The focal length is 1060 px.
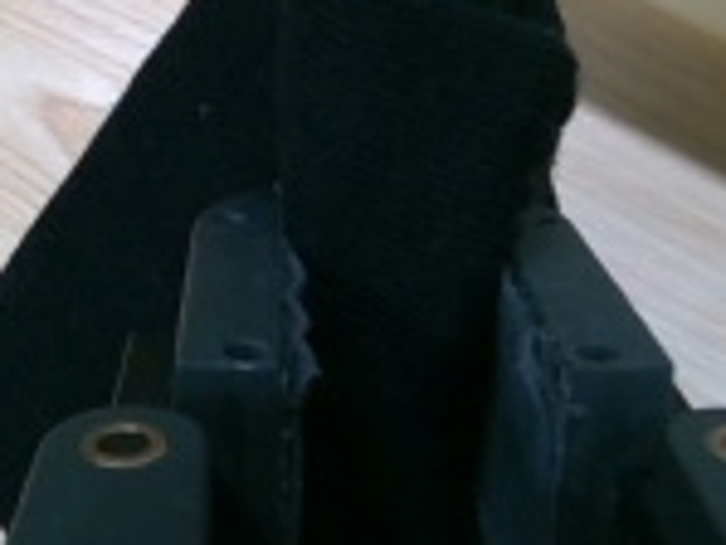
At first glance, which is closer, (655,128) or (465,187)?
(465,187)

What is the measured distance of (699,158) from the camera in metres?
0.185

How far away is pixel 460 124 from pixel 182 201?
3.9 centimetres

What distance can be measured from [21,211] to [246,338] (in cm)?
14.0

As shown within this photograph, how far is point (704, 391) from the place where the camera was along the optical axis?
17.2cm

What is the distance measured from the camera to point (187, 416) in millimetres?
75

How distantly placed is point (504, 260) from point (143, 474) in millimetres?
39

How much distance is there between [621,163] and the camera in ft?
0.615

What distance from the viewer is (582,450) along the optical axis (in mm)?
78

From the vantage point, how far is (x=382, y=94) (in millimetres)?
89

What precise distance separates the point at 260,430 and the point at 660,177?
127 mm

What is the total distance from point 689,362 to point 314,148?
103 millimetres

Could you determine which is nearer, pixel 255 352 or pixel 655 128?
pixel 255 352

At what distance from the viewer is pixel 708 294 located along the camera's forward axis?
17.7 centimetres

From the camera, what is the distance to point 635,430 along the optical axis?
0.254 ft

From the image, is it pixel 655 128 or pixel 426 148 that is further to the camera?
pixel 655 128

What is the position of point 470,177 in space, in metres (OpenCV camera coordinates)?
(0.009, -0.008, 0.091)

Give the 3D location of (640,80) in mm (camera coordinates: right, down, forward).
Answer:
(49, -35, 192)

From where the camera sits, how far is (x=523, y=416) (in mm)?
85

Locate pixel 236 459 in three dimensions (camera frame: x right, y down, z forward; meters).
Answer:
(-0.009, 0.013, 0.076)
